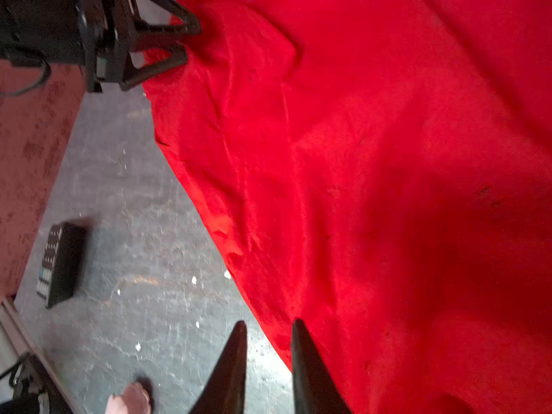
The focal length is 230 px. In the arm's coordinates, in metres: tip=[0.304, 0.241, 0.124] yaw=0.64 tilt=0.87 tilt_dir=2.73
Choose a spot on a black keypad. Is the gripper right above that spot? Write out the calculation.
Black keypad: at (60, 265)
Going straight down, the gripper lands at: (327, 303)
Gap right in the picture ≈ -0.416 m
Gap up in the picture ≈ 0.029 m
Picture right, in the arm's axes = (cos(yaw), sin(yaw)) = (cos(0.64), sin(0.64)) = (0.802, 0.597)
Picture up, in the arm's axes = (-sin(yaw), cos(yaw)) = (-0.597, 0.802)
Move = gap right × picture right + gap up × picture up = -0.416 × (0.802, 0.597) + 0.029 × (-0.597, 0.802) = (-0.351, -0.225) m
New position = tip + move = (0.304, 0.241) + (-0.351, -0.225) = (-0.047, 0.016) m
Distance to move = √((-0.351)² + (-0.225)²) = 0.417 m
Lined up (within 0.02 m)? 0.417 ≥ 0.02, so no
